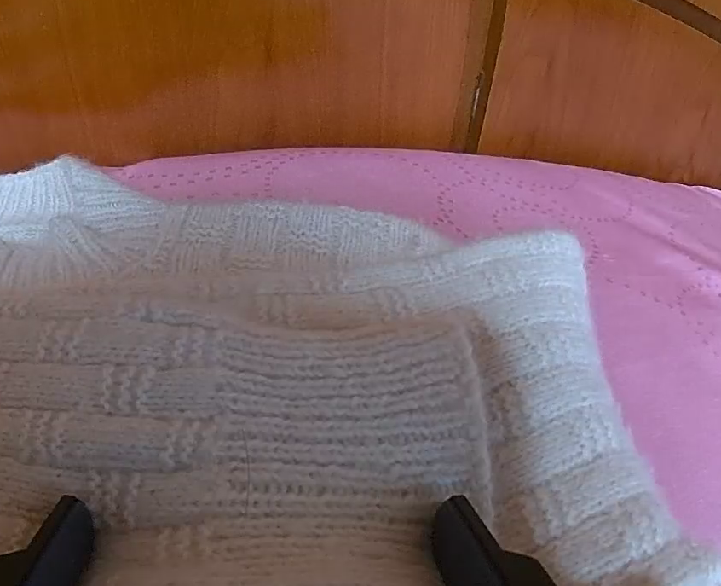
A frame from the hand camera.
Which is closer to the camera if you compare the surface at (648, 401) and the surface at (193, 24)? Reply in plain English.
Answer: Looks like the surface at (648, 401).
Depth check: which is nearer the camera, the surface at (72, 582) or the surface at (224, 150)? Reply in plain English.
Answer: The surface at (72, 582) is closer to the camera.
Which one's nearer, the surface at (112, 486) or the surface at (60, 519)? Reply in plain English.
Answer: The surface at (60, 519) is closest.
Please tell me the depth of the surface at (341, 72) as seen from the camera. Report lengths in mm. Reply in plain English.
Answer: 299 mm from the camera.
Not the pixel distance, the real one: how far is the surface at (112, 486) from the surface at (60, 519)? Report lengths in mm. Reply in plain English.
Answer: Straight line: 22 mm.
